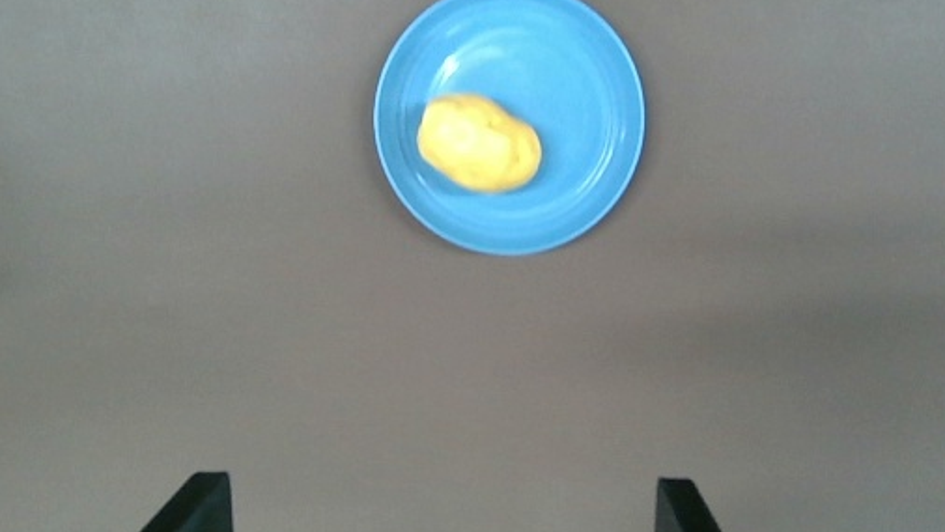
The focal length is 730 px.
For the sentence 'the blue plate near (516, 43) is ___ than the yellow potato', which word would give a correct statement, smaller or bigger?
bigger

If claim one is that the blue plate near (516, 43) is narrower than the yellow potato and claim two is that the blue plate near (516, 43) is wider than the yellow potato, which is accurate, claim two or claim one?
claim two

